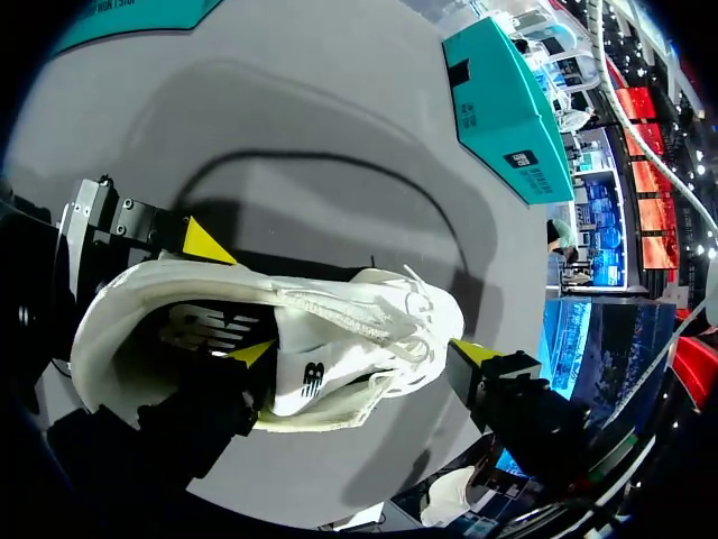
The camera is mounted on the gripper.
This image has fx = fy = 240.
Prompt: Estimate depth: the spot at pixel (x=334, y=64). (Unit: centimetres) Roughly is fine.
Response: 20

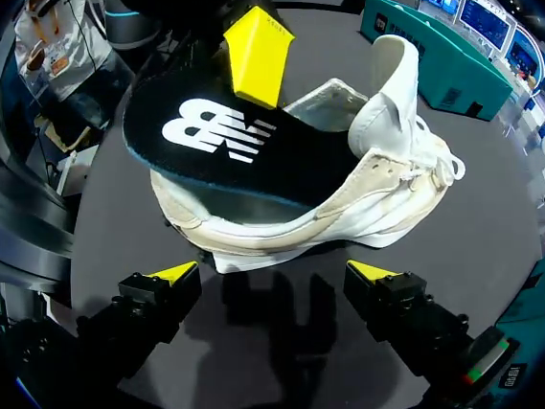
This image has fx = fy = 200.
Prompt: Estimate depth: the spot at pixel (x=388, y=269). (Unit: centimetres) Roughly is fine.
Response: 17

